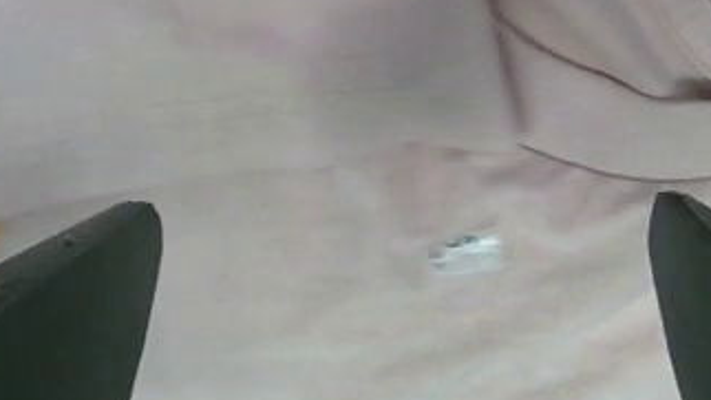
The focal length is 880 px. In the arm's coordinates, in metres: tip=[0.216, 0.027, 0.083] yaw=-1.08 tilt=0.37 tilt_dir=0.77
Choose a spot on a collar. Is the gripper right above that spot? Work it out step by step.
Collar: at (674, 109)
Going straight down, the gripper lands at: (438, 55)
Error right in the picture: about 0.054 m
Error up in the picture: about -0.010 m
Picture right, in the arm's axes = (cos(yaw), sin(yaw)) = (cos(-1.08), sin(-1.08)) = (0.471, -0.882)
Picture up, in the arm's axes = (-sin(yaw), cos(yaw)) = (0.882, 0.471)
Move = error right * picture right + error up * picture up = 0.054 * (0.471, -0.882) + (-0.010) * (0.882, 0.471) = (0.017, -0.052) m
New position = tip + move = (0.216, 0.027) + (0.017, -0.052) = (0.233, -0.025) m
Distance to move = sqrt(0.017^2 + (-0.052)^2) = 0.055 m
Lined up (within 0.02 m)? 0.055 >= 0.02, so no
